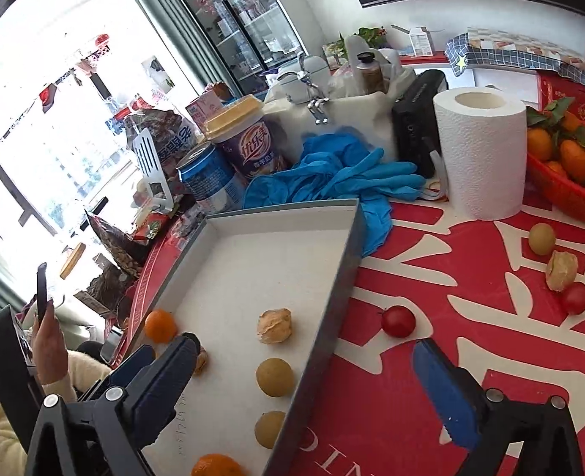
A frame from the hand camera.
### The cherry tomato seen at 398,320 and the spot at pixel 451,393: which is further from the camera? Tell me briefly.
The cherry tomato seen at 398,320 is farther.

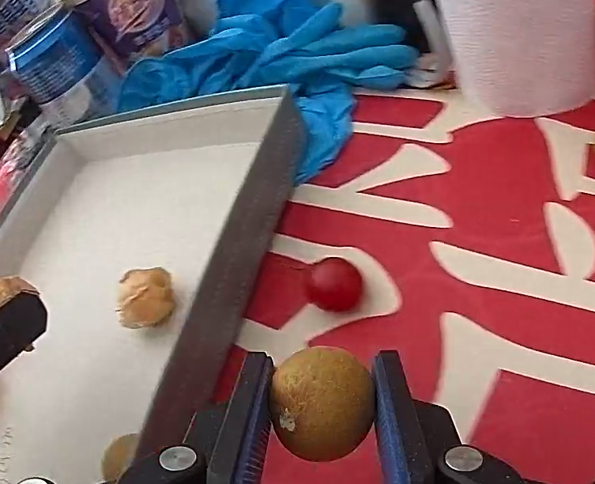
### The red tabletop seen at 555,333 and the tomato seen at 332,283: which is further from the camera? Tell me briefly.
The tomato is farther.

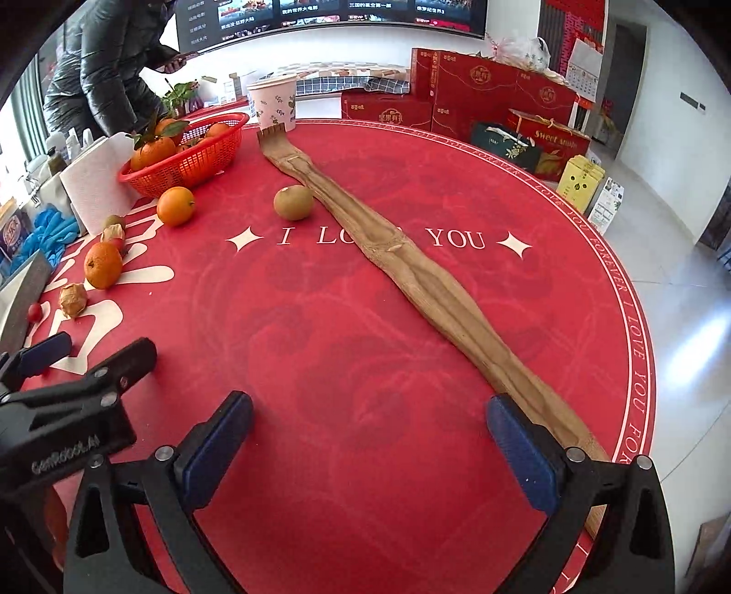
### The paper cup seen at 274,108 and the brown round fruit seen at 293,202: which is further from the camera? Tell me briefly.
The paper cup is farther.

